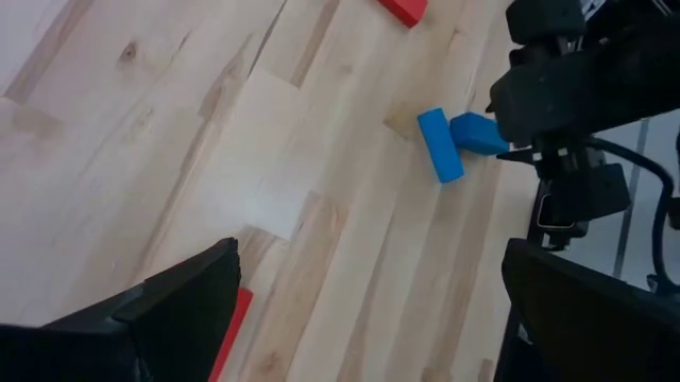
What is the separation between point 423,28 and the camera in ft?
1.238

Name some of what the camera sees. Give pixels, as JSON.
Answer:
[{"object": "red block", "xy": [236, 323]}]

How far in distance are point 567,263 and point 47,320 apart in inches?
11.72

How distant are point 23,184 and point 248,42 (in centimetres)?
19.3

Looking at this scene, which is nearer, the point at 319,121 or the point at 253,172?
the point at 253,172

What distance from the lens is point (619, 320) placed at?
0.216 feet

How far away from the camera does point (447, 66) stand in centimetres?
38.8

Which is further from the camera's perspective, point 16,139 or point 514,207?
point 514,207

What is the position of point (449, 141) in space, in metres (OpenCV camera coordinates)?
(0.112, -0.055, 0.360)

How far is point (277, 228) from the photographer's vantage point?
295 millimetres

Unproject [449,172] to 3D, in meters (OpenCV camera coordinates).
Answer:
(0.111, -0.023, 0.358)

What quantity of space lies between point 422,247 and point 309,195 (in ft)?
0.432

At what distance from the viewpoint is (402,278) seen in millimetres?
341

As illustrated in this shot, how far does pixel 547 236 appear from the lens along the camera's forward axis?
0.406 m

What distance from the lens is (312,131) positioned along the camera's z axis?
315 millimetres

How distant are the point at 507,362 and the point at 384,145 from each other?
285 millimetres

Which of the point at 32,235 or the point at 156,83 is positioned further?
the point at 156,83

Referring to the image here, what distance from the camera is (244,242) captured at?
282 mm
